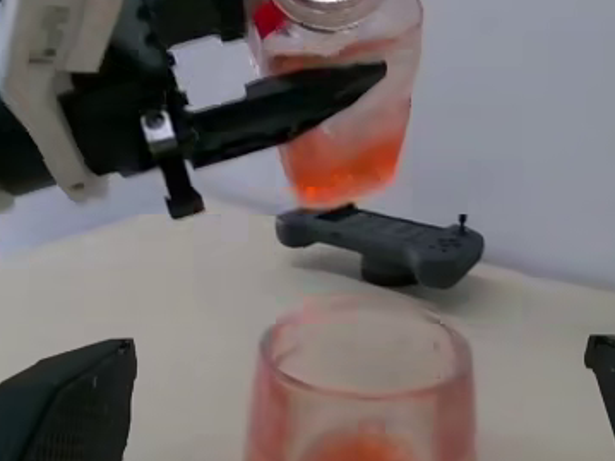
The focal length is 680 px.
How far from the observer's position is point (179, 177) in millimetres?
226

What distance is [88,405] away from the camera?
0.264 feet

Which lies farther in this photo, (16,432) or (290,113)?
(290,113)

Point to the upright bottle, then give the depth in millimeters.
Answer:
(338,48), 231 millimeters

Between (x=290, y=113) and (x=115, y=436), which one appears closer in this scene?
(x=115, y=436)

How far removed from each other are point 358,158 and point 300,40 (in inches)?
2.44

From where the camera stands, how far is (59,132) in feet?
0.67

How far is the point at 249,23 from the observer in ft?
0.78

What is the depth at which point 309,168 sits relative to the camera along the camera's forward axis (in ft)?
0.90

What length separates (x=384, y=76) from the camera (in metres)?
0.24

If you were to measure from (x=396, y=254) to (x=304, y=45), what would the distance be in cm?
40.0

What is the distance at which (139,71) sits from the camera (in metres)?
0.21

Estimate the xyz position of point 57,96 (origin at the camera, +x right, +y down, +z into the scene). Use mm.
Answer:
(-73, -39, 200)

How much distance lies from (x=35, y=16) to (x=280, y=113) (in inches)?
3.39

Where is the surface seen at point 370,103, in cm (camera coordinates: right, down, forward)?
(2.3, -4.5, 25.1)

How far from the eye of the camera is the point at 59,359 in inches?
3.43

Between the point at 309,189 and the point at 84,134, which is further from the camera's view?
the point at 309,189

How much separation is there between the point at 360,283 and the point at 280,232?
0.10 metres
